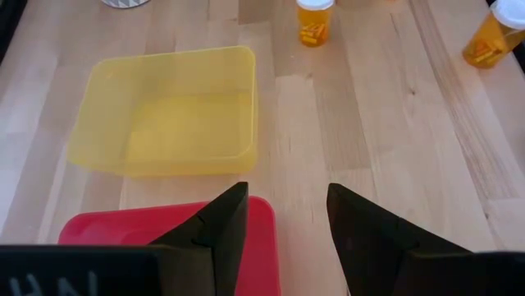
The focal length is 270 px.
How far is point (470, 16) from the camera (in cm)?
34.0
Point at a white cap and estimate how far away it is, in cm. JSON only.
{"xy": [505, 16], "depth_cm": 25.4}
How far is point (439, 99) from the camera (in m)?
0.300
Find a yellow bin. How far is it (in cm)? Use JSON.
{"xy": [166, 120], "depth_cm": 33.3}
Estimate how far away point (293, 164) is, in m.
0.293
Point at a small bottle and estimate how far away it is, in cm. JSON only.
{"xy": [308, 33], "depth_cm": 33.5}
